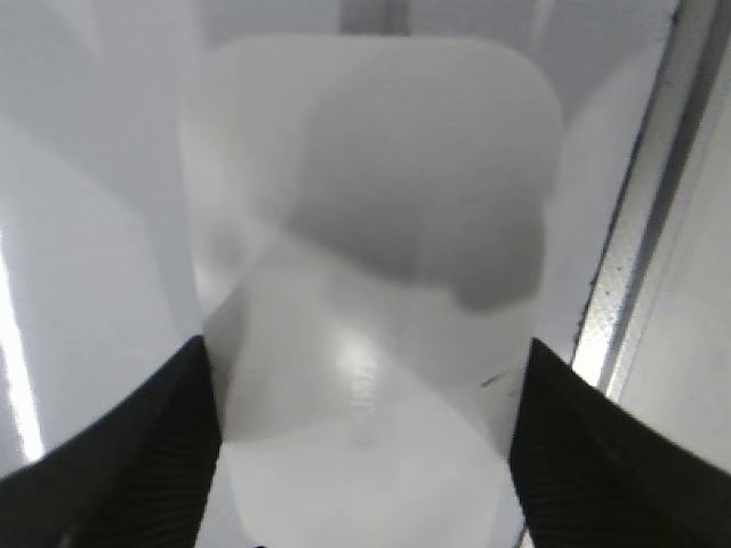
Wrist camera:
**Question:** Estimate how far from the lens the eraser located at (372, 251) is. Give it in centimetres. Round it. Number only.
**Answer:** 9

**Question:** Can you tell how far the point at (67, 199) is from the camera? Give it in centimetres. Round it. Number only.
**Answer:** 14

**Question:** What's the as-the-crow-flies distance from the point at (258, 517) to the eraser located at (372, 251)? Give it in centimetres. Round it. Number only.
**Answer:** 8

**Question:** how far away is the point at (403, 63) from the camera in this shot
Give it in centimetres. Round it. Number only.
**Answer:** 8

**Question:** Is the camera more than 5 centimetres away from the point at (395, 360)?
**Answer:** Yes

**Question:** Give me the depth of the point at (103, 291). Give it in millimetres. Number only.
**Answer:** 153

